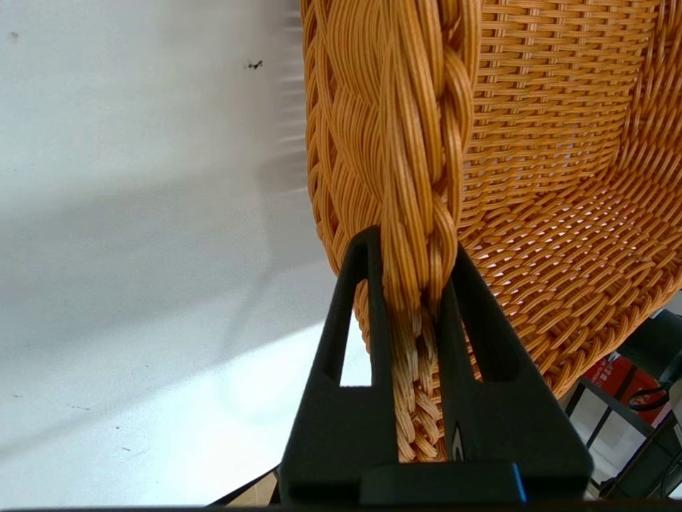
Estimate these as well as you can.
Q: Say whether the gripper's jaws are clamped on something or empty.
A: The jaws are clamped on the braided rim of the basket.
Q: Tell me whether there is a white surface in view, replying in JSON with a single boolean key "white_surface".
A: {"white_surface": true}
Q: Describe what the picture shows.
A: A black gripper holds the thick braided edge of an orange-brown wicker basket over a white surface, with some dark and red items in the background at the lower right.
Q: Checking: how far is the spot at pixel [74, 112] from my camera right now?
A: roughly 13.8 cm
Q: How much larger is the depth of the spot at pixel [297, 353] than that of the spot at pixel [133, 241]?
A: roughly 8.3 cm
